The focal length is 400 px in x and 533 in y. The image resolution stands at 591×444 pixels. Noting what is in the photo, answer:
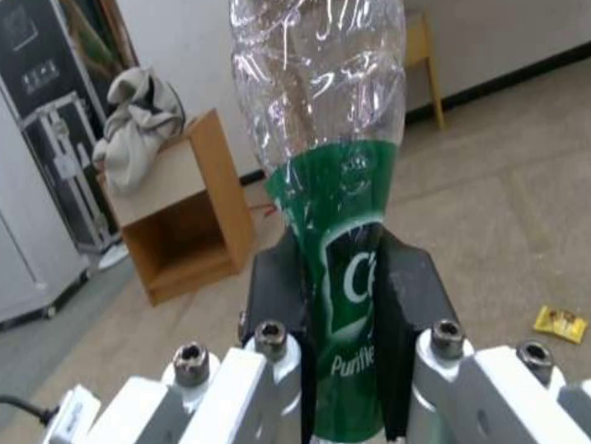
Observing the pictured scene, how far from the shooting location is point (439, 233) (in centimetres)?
117.9

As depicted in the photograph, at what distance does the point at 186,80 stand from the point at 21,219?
36.83 inches

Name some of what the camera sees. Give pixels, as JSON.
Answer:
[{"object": "label", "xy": [339, 281]}]

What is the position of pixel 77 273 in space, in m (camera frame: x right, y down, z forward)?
(-1.165, 0.208, 2.151)

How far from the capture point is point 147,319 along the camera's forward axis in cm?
155.5

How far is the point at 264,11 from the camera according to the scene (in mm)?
103

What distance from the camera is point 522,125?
59.00 inches

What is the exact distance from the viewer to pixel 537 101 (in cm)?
162.9

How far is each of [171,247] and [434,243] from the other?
1.111 metres

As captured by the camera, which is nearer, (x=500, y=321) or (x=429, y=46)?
(x=500, y=321)

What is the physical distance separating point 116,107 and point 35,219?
2.910 ft

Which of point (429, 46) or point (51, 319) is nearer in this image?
point (429, 46)

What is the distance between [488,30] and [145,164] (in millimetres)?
1557

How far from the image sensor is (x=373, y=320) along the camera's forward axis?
0.360 feet

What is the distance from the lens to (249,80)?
4.25 inches

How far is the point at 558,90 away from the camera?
1.610 meters

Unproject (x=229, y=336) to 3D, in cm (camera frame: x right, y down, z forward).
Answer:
(-20.0, 26.3, 122.6)

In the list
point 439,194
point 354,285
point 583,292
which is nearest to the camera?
point 354,285
